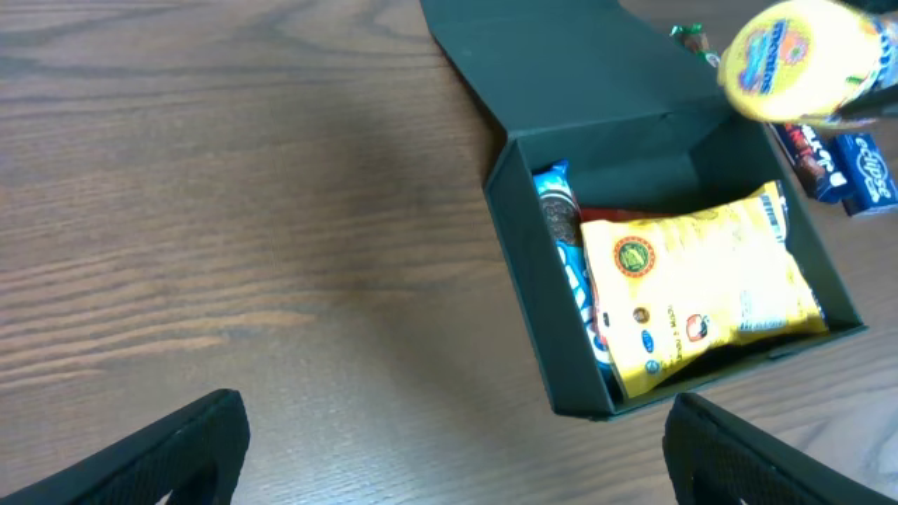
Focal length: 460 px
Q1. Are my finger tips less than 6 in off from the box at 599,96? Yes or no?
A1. No.

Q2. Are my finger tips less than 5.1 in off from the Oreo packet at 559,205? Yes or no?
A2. No.

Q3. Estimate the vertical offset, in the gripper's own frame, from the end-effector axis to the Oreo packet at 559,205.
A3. Down: 1.6 in.

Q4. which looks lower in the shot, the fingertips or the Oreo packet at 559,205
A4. The fingertips.

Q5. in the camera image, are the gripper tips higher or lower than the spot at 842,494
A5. Higher.

